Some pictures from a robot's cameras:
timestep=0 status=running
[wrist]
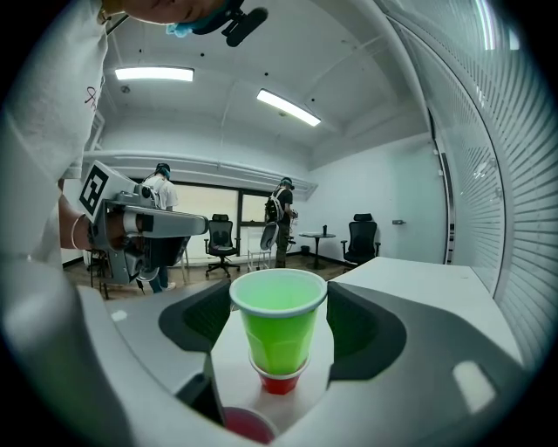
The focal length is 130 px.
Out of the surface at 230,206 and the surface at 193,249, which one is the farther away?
The surface at 230,206, by depth.

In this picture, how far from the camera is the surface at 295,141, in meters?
Close to 3.69 metres.

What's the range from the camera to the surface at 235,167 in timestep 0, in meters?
That's 2.54 metres.

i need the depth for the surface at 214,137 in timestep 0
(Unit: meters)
Maybe 2.58 metres.

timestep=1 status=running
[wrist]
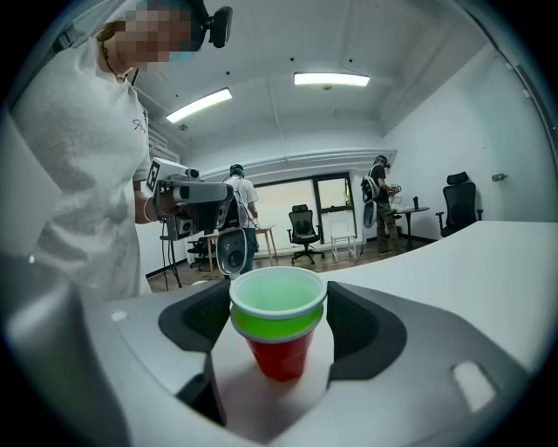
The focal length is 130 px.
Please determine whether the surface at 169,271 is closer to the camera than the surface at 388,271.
no

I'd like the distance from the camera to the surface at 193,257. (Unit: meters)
Approximately 3.11 metres.

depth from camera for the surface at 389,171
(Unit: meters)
The camera is 2.72 metres from the surface at 389,171.

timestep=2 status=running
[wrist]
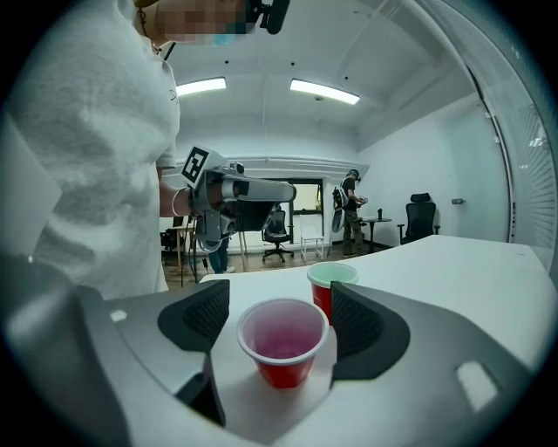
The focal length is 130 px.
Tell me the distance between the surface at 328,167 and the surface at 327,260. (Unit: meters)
Roughly 2.22 metres in a straight line.

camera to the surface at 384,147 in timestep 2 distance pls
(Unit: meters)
Its depth is about 2.38 metres.

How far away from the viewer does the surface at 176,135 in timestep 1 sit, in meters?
It's about 2.61 metres away.

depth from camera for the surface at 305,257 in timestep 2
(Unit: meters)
Roughly 2.64 metres from the viewpoint.

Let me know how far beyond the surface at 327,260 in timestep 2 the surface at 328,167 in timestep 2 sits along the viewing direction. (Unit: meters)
The surface at 328,167 in timestep 2 is farther by 0.63 metres.

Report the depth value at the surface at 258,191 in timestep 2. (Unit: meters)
The depth is 0.20 metres.

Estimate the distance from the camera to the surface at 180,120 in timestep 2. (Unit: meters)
The depth is 2.44 metres.

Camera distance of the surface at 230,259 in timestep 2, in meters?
I'd say 2.72 metres.

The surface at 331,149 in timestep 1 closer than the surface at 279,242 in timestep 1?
yes

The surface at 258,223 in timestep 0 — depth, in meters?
3.62 metres.

